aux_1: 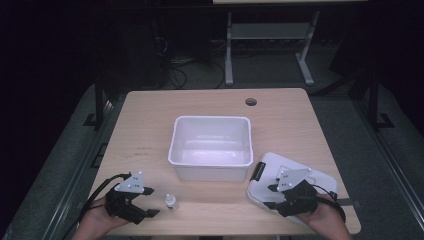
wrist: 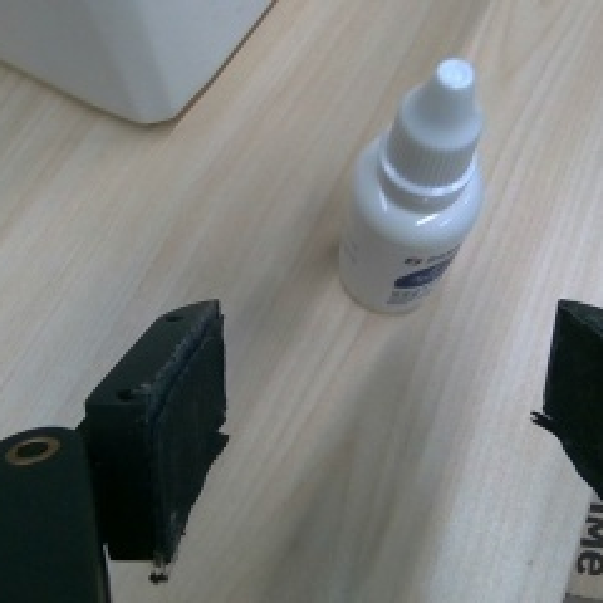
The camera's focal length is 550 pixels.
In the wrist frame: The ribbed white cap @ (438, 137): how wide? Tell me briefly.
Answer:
Best guess: 15 millimetres.
